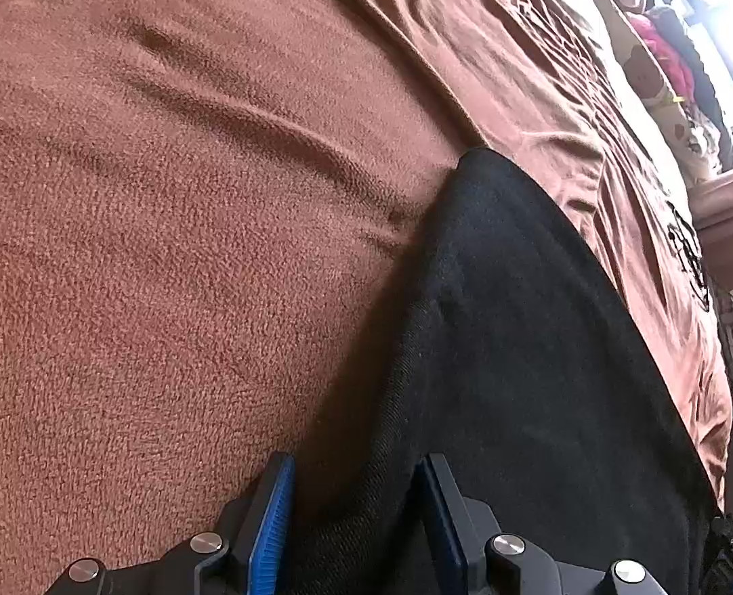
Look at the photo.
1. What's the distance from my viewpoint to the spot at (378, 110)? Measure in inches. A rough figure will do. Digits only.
8
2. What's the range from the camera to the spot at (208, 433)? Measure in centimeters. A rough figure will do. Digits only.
10
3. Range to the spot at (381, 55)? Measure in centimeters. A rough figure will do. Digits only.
23
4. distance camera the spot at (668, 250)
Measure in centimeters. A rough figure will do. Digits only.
55
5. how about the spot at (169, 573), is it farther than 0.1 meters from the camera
No
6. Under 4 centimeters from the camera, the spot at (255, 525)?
No
